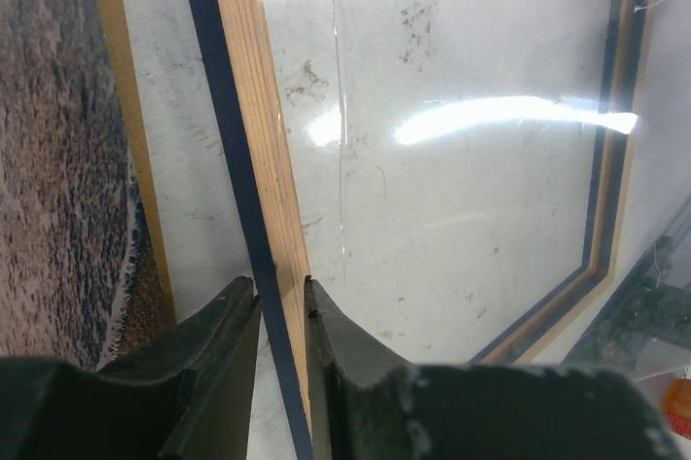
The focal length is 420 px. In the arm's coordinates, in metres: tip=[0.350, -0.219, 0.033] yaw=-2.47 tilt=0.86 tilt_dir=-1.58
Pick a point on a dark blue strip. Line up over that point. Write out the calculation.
Dark blue strip: pixel (236, 140)
Spot straight below the gripper: (246, 269)
Error right in the image ≈ -0.006 m
Error up in the image ≈ 0.051 m
Image right, in the arm's axes = (cos(yaw), sin(yaw)) = (cos(-2.47), sin(-2.47)) = (-0.783, -0.622)
Image up, in the arm's axes = (-sin(yaw), cos(yaw)) = (0.622, -0.783)
Move = error right × image right + error up × image up = -0.006 × (-0.783, -0.622) + 0.051 × (0.622, -0.783) = (0.036, -0.036) m
Goal = tip + move = (0.350, -0.219) + (0.036, -0.036) = (0.386, -0.255) m
Distance to move = √(0.036² + (-0.036)²) = 0.051 m
Lined up before the move (within 0.02 m)? 0.051 ≥ 0.02, so no
